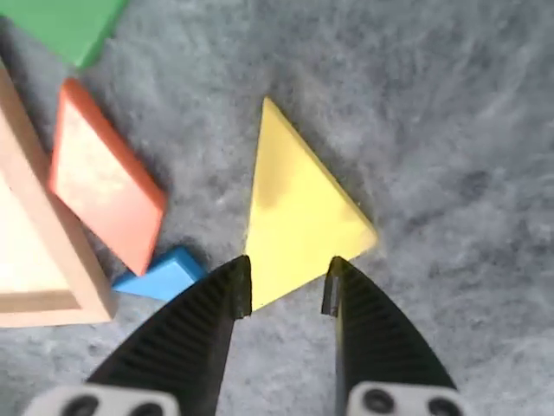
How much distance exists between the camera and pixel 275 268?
6.59 inches

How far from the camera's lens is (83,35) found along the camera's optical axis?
10.3 cm

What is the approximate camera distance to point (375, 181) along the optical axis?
14.3 centimetres

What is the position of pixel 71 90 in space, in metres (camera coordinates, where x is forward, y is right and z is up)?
(0.115, -0.058, 0.033)

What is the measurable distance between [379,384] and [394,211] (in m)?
0.09

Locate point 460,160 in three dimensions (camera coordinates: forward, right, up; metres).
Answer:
(0.137, 0.065, 0.015)

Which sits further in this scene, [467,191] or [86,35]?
[467,191]

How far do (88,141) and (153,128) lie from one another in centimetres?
2.0

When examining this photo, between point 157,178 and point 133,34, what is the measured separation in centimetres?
4.9

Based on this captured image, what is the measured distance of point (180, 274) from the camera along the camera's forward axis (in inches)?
6.33

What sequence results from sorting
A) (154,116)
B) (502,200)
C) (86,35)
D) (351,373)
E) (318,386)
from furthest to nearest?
(318,386) → (502,200) → (154,116) → (86,35) → (351,373)

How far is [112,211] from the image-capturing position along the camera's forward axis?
13.8 cm

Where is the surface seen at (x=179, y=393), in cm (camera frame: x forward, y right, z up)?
(7.7, -1.8, -3.7)

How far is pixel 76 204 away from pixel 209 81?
6.3 centimetres

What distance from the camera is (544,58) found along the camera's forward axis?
0.381 ft

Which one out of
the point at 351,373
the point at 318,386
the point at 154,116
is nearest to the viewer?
the point at 351,373

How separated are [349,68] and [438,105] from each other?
32mm

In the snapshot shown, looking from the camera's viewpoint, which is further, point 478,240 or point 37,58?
point 478,240

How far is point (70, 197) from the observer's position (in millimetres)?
134

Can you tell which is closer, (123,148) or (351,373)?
(351,373)

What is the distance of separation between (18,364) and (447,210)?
231 mm

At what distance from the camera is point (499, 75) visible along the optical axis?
0.12m

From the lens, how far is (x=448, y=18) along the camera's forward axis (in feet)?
0.36
